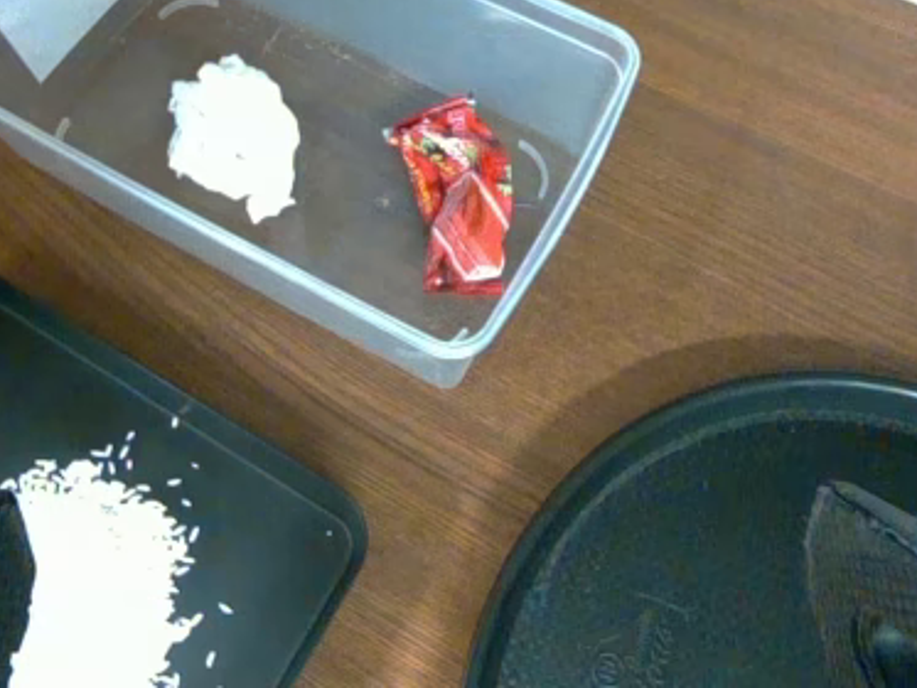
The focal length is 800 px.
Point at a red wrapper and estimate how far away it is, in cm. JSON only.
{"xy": [453, 151], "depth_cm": 42.8}
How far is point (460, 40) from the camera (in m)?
0.441
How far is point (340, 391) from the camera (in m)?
0.407
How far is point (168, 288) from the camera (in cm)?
43.1
